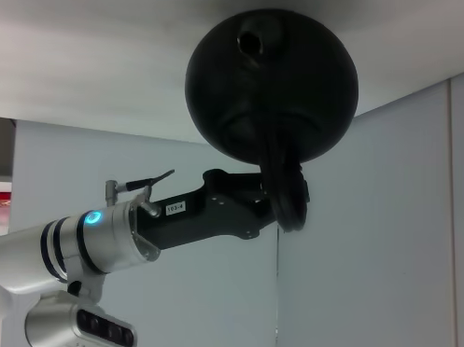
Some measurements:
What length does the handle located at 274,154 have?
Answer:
Approximately 8.1 cm
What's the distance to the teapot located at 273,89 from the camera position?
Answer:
Approximately 37.5 cm
